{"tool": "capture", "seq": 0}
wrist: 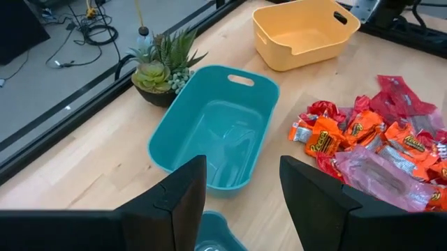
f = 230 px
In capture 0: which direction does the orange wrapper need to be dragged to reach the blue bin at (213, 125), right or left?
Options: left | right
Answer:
left
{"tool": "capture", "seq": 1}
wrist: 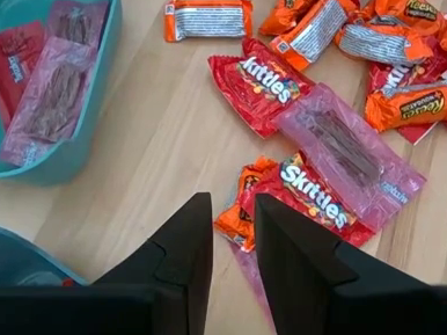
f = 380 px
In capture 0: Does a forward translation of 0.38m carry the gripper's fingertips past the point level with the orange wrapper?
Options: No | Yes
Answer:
Yes
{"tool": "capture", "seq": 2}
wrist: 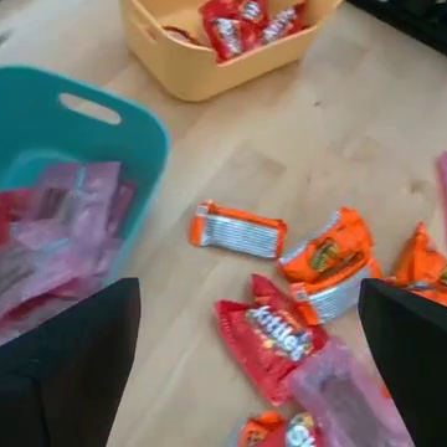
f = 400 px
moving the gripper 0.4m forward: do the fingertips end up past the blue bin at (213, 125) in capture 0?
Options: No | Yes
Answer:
Yes
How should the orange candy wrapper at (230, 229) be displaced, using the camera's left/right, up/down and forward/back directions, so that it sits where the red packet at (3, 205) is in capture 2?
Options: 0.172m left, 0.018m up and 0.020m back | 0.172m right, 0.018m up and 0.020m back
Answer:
0.172m left, 0.018m up and 0.020m back
